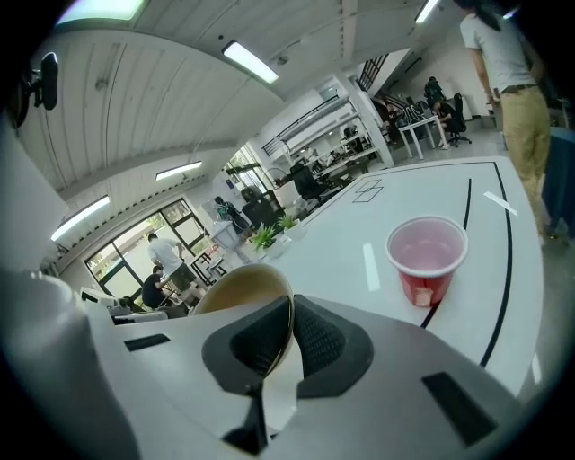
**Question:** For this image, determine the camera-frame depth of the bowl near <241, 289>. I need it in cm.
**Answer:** 14.1

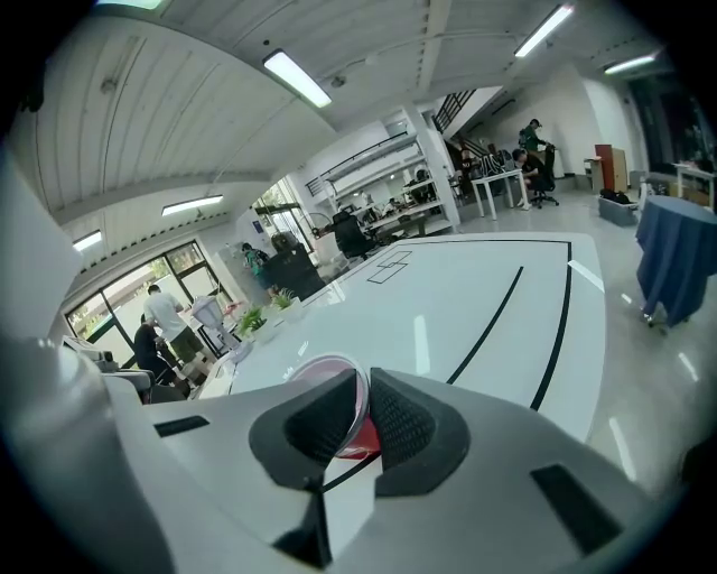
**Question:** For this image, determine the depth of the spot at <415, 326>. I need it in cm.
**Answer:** 22.6

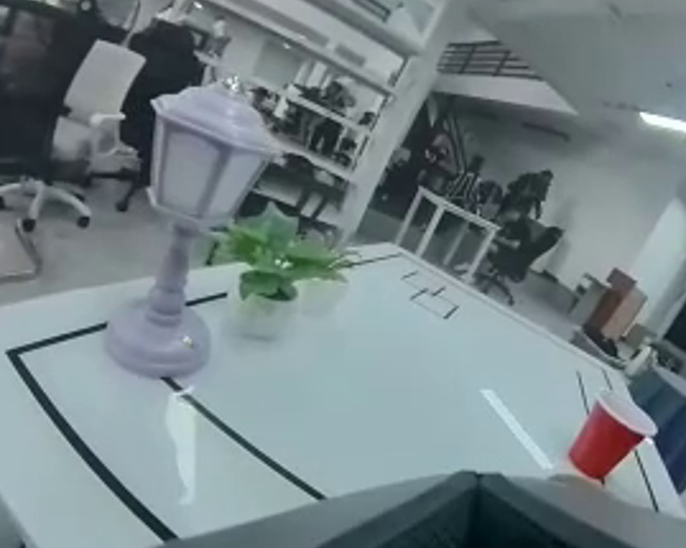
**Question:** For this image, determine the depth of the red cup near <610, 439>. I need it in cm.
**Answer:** 29.3

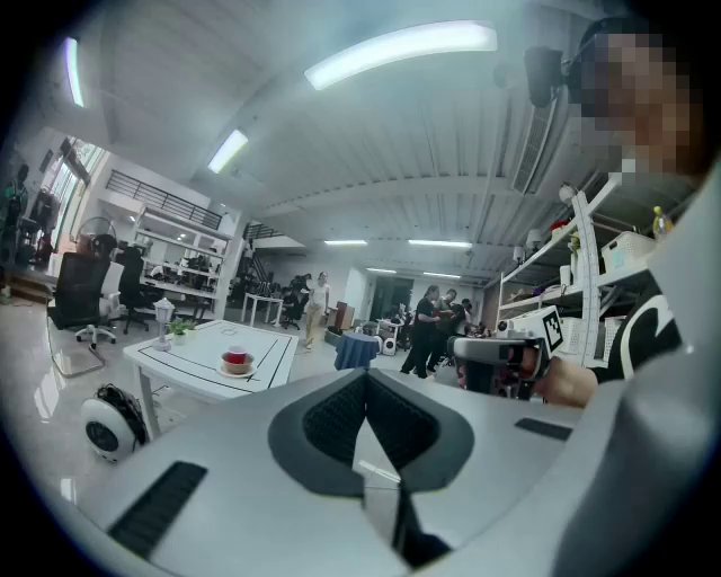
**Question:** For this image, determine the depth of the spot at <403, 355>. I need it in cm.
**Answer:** 398.9

